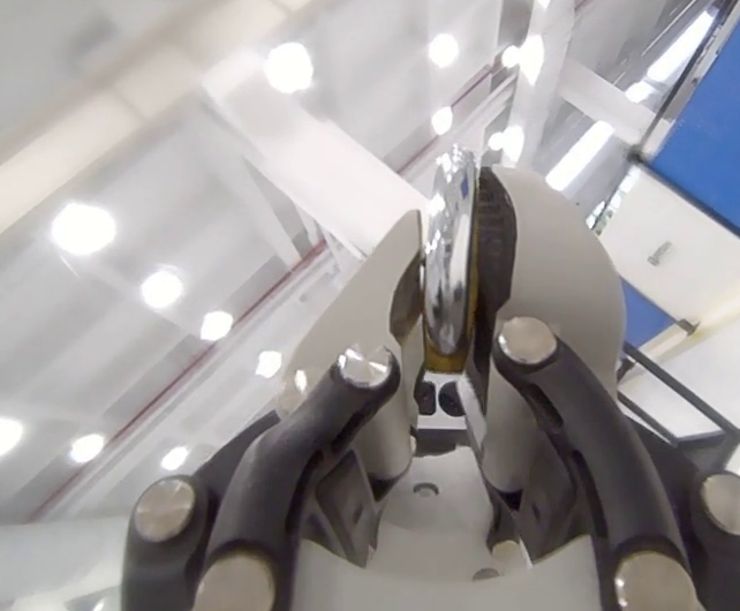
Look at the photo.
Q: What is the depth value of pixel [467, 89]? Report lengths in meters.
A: 4.942 m.
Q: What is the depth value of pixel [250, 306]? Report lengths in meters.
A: 5.326 m.
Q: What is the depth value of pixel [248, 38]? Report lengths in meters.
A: 2.751 m.
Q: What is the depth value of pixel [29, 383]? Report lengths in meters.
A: 4.120 m.
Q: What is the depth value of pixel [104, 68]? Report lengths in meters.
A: 2.803 m.
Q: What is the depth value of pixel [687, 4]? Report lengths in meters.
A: 5.266 m.
